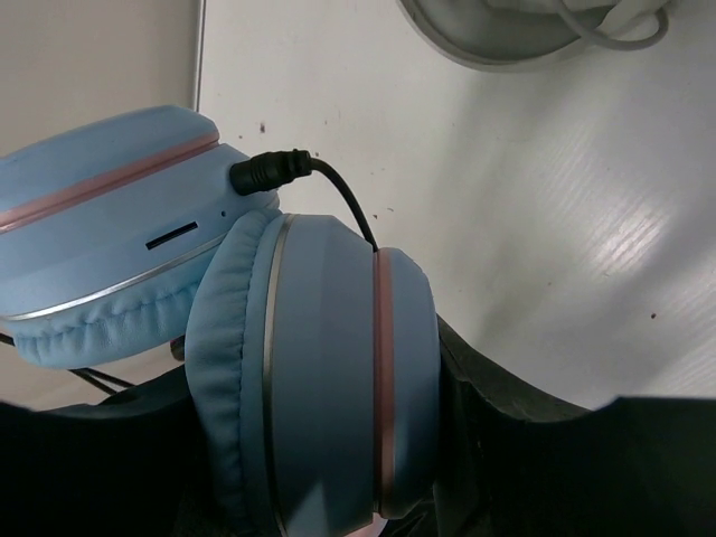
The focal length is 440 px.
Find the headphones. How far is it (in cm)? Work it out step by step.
Position in the image: (132, 246)
Edge pixels: (24, 150), (431, 482)
Span in pixels = sqrt((431 - 24)^2 + (482 - 150)^2) = 525 px
Actual span ≈ 12.2 cm
Distance = focal length * actual span / span in pixels = 440 * 12.2 / 525 = 10.2 cm
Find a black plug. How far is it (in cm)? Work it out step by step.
Position in the image: (264, 172)
Edge pixels: (232, 183), (310, 157)
Span in pixels = sqrt((310 - 232)^2 + (183 - 157)^2) = 82 px
Actual span ≈ 2.2 cm
Distance = focal length * actual span / span in pixels = 440 * 2.2 / 82 = 11.8 cm
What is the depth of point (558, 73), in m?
0.24
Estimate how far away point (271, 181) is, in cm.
11.3
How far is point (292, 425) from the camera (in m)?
0.08
